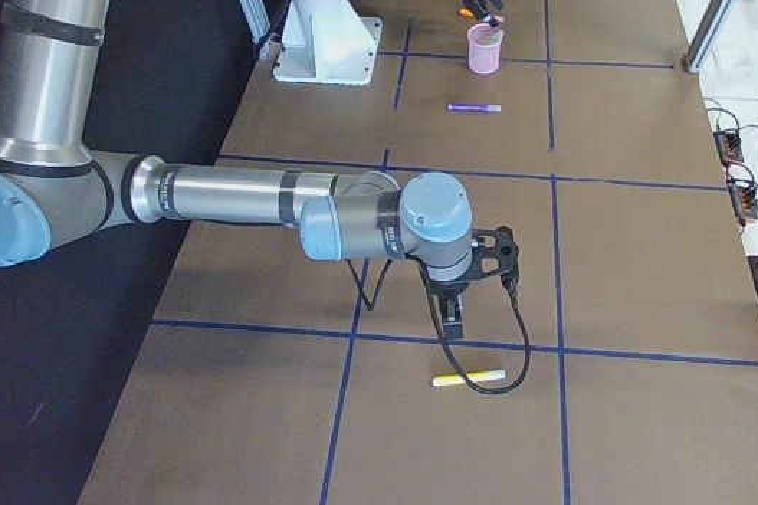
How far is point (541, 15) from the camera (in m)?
1.582
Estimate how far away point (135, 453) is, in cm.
90.8
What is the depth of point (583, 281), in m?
1.090
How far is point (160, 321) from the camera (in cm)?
103.7
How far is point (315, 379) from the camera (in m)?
0.978
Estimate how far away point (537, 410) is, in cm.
94.5
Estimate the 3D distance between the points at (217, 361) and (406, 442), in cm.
38.6
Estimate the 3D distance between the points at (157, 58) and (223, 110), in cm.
36.0
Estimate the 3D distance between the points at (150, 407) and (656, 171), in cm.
114.8
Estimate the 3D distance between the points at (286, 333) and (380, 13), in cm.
97.5
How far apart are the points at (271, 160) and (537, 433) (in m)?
0.834
